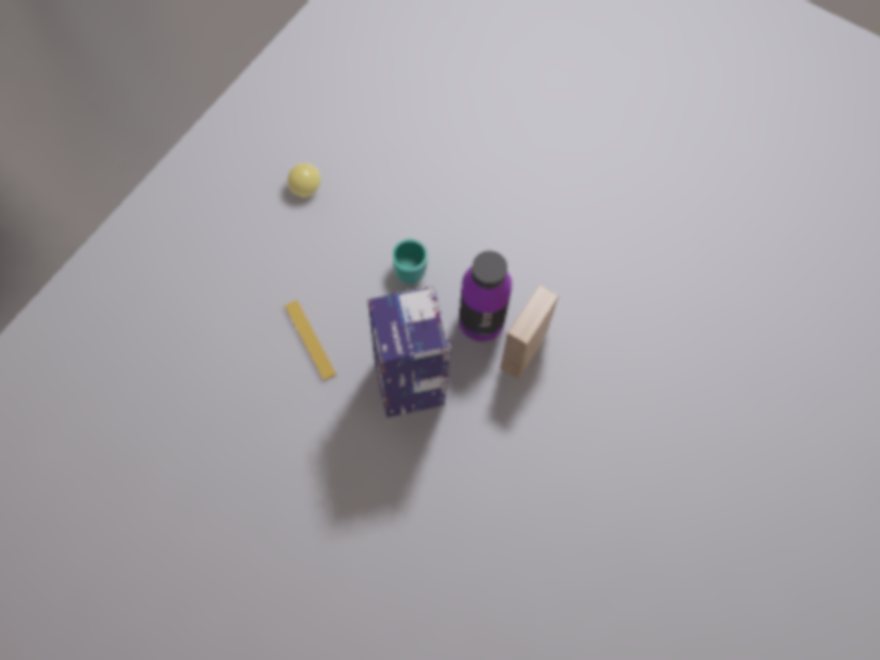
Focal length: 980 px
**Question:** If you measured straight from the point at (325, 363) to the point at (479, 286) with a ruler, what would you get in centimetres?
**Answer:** 16.6 centimeters.

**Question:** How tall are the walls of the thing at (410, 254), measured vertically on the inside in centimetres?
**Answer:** 2.4 centimeters.

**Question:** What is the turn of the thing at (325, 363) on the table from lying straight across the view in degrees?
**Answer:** 62°.

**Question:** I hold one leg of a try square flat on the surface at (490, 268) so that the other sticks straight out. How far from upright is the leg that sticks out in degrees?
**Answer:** 0°.

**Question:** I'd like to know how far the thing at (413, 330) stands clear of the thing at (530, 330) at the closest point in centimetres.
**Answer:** 5.6 centimeters.

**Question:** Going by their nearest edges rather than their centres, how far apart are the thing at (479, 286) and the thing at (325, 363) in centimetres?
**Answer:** 12.1 centimeters.

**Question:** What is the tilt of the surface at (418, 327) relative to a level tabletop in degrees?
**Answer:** 0°.

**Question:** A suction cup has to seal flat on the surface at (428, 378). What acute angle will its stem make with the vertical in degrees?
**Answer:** 90°.

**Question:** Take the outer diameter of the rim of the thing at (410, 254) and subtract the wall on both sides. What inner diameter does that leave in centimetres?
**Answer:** 2.9 centimeters.

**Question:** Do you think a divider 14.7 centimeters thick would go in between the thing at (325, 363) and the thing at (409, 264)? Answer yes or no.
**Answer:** No.

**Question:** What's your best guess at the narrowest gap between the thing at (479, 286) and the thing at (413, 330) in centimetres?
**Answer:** 3.4 centimeters.

